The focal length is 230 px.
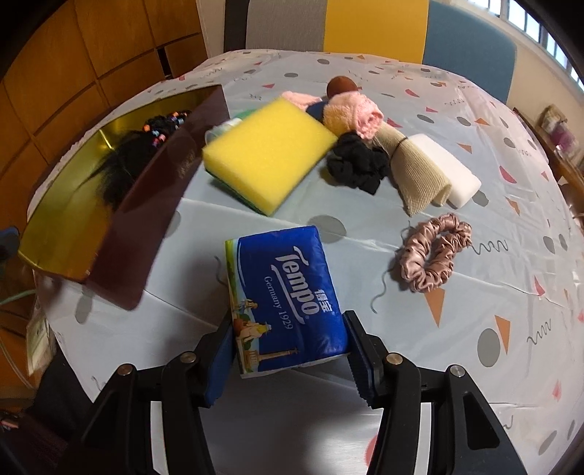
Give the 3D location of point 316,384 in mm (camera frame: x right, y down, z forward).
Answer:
(15, 74, 113)

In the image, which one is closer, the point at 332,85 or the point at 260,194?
the point at 260,194

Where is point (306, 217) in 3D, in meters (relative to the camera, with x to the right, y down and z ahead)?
(0.012, -0.029, 0.172)

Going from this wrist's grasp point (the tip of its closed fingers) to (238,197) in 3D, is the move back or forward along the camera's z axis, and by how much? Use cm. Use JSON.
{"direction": "forward", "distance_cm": 5.3}

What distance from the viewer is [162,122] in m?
0.205

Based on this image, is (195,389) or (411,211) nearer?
(195,389)

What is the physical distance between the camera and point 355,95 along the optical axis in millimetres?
156

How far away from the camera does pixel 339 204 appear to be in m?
0.178

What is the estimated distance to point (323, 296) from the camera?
0.103 m

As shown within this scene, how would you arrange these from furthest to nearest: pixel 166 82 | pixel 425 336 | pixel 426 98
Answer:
pixel 166 82, pixel 426 98, pixel 425 336

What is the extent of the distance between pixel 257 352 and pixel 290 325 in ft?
0.062

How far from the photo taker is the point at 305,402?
108mm

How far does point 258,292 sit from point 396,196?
0.153m

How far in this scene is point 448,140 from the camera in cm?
23.4

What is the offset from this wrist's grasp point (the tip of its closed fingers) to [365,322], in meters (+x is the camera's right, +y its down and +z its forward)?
(0.046, 0.006, 0.002)

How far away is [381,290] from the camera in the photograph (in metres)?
0.141

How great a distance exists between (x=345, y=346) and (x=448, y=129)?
1.201 feet

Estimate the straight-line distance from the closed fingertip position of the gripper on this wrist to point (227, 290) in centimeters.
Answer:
4.7

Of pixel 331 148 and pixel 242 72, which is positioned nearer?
pixel 331 148

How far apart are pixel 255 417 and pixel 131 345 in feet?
0.330

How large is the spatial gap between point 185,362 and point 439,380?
0.321 ft

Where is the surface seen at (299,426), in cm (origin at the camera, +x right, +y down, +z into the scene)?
(0.5, 9.7, 10.0)

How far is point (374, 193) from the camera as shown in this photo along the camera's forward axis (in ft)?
0.599

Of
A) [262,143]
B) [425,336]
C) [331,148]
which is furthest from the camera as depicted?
[331,148]

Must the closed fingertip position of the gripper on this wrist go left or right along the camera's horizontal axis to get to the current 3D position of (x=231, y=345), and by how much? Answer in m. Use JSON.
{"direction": "left", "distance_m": 0.029}

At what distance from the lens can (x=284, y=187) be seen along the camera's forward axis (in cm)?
15.2

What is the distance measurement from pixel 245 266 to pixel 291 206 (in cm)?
8.3
